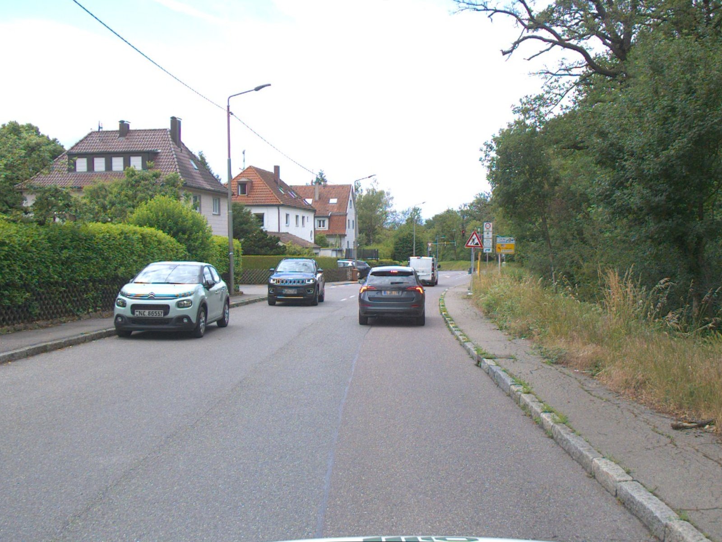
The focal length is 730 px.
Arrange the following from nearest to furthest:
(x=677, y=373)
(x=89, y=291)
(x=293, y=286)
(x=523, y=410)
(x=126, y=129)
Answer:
(x=677, y=373) → (x=523, y=410) → (x=89, y=291) → (x=293, y=286) → (x=126, y=129)

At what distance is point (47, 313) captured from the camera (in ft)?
51.4

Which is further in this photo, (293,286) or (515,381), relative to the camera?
(293,286)

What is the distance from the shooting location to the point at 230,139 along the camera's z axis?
29836 millimetres

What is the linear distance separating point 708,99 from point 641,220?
9.01ft

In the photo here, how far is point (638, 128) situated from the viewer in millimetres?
15287

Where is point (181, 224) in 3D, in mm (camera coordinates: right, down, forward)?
(-6030, -1498, 24725)

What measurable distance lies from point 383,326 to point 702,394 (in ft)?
39.5

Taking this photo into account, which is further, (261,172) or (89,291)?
(261,172)

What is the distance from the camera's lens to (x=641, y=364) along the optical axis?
8782 mm

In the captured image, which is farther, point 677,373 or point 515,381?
point 515,381

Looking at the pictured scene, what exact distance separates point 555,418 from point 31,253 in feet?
38.3

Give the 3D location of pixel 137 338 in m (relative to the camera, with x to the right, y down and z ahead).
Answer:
(-4.53, 1.30, 14.94)

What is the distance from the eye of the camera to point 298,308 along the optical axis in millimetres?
25049

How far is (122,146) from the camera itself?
181 ft

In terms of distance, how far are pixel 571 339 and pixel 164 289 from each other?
787 cm

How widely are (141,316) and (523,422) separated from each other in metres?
9.02

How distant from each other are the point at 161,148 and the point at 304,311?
3445 centimetres

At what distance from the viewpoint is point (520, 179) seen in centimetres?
3624

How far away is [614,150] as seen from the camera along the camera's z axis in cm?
1605

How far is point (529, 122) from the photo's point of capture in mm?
33047

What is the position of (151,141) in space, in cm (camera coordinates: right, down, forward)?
(-1571, -930, 5516)

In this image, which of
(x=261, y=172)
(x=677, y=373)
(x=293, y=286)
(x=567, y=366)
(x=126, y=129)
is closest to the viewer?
(x=677, y=373)
